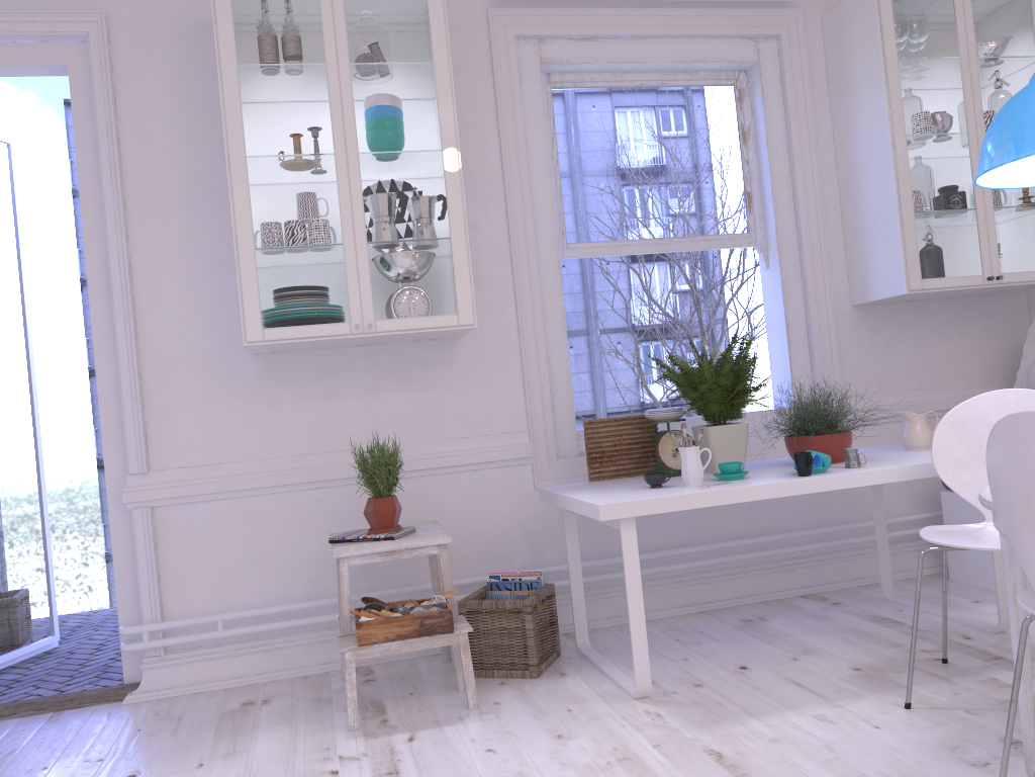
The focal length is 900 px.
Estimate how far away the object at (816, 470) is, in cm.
298.4
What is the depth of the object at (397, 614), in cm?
287.7
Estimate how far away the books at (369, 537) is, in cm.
309.7
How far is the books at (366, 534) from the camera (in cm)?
309.7
